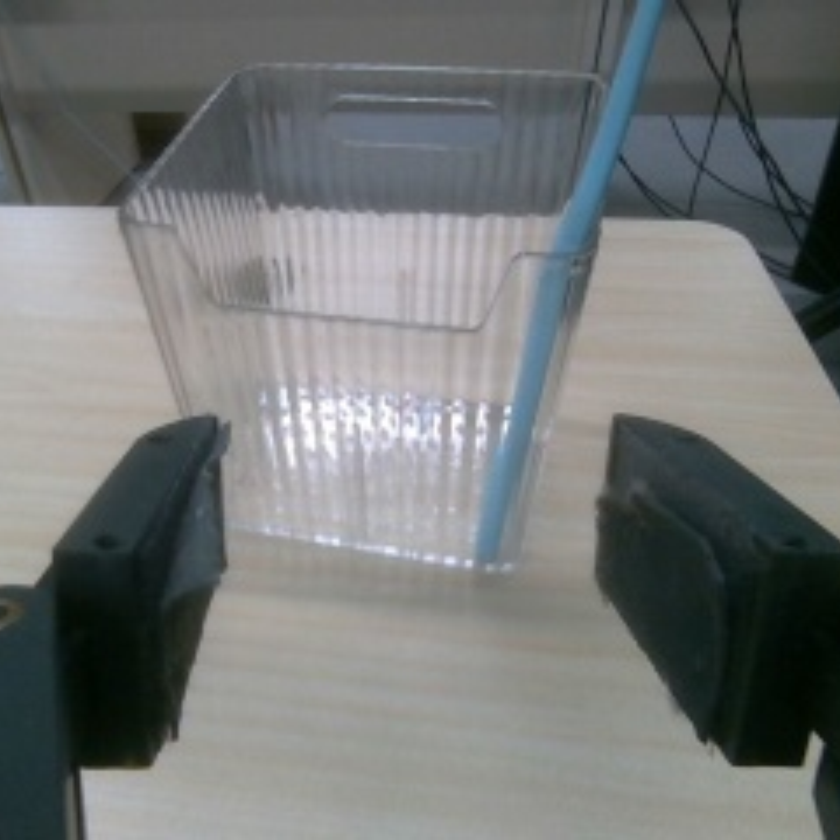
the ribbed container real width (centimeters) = 10.2
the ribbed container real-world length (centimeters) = 14.5
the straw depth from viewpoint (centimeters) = 15.9
